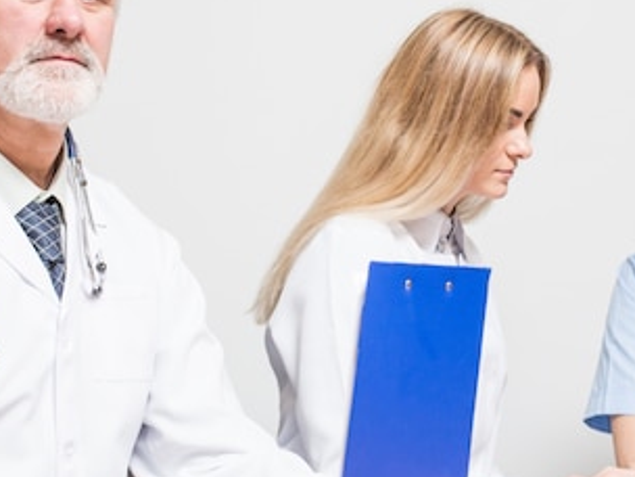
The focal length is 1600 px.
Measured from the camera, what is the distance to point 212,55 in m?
3.25

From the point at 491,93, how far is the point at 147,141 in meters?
0.95

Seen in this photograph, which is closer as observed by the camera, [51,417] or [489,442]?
[51,417]

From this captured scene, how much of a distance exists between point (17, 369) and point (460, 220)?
3.28ft

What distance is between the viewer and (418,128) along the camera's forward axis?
2.50m

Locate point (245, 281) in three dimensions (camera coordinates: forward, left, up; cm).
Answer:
(323, 15, -9)

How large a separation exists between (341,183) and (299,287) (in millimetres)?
259

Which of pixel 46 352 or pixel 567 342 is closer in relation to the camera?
pixel 46 352

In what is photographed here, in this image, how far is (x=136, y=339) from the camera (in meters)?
1.95

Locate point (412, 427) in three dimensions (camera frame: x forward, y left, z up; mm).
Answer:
(1436, -85, -170)

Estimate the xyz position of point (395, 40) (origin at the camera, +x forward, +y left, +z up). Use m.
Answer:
(3.32, -0.16, 0.41)

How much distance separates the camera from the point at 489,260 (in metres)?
3.32

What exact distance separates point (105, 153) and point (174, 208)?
0.58 feet

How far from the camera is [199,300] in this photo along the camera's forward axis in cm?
209

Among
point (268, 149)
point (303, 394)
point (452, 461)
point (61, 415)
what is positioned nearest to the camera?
point (452, 461)

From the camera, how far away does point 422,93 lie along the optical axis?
2.51m

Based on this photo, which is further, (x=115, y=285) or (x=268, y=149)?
(x=268, y=149)

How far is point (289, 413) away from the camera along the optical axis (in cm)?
241

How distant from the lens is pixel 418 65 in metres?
2.52

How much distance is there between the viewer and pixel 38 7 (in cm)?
193

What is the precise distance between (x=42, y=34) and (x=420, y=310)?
0.74 m

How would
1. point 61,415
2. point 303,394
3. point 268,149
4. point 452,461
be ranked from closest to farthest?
point 452,461 → point 61,415 → point 303,394 → point 268,149

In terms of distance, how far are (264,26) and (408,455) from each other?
1.94 meters
